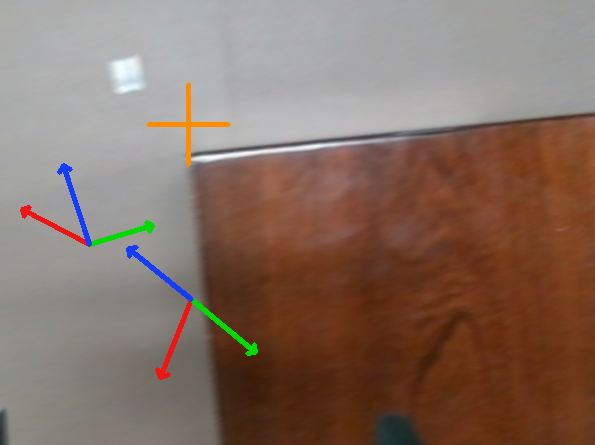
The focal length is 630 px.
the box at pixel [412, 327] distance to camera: 39.8 centimetres
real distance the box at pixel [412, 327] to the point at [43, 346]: 36.6 centimetres
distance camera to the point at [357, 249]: 38.7 centimetres
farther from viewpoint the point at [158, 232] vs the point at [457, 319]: The point at [158, 232]
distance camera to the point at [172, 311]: 59.3 centimetres
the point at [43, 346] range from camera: 58.0 centimetres
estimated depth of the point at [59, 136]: 56.0 centimetres
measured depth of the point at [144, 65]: 56.2 centimetres
